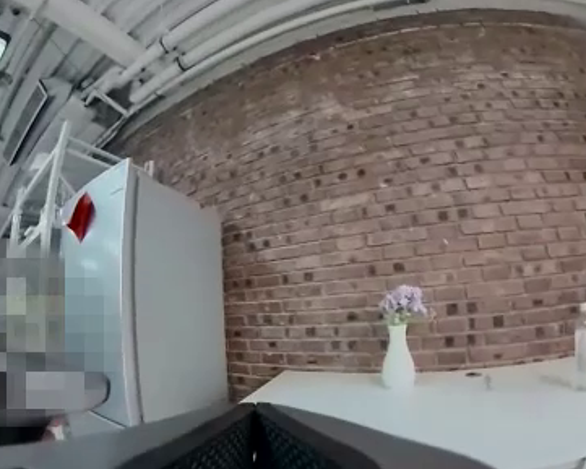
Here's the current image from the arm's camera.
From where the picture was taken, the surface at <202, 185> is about 1.366m away.
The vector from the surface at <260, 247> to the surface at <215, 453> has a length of 1.096m.
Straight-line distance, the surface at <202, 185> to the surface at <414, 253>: 1.138m.
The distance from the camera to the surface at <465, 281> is 0.832m.
